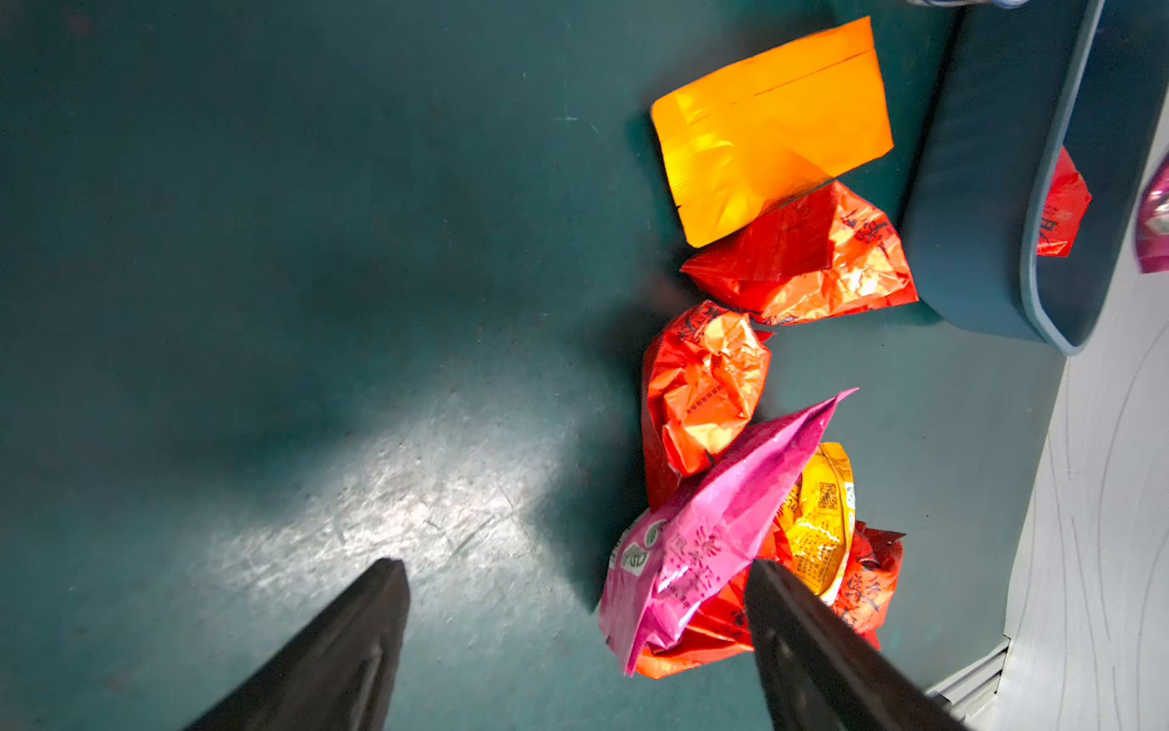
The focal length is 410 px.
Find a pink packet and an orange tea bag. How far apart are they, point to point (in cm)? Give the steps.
Pink packet: at (691, 541), depth ≈ 14.7 cm
Orange tea bag: at (777, 123), depth ≈ 16.4 cm
Offset across the image ≈ 15.5 cm
Depth offset = 16.4 - 14.7 = 1.7 cm
Total distance = sqrt(offset across the image^2 + depth offset^2) = sqrt(15.5^2 + 1.7^2) = 15.6 cm
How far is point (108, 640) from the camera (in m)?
0.106
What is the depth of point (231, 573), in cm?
11.7
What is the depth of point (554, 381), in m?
0.157
